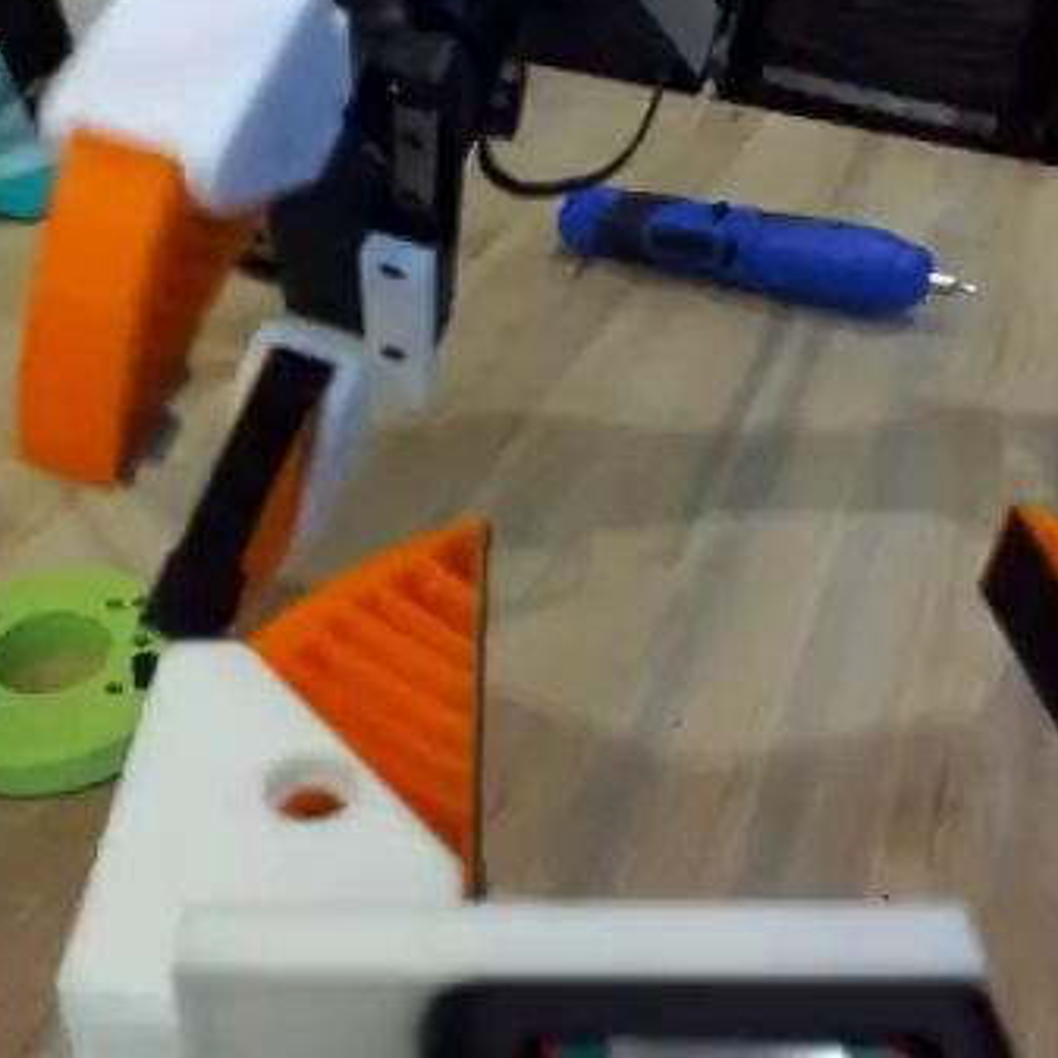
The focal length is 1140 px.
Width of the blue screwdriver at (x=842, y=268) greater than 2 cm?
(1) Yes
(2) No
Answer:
1
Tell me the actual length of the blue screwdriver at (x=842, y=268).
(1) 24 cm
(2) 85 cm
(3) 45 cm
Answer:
1
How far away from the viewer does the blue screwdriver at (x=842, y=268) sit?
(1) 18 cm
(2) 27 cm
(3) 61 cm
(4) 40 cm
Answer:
3
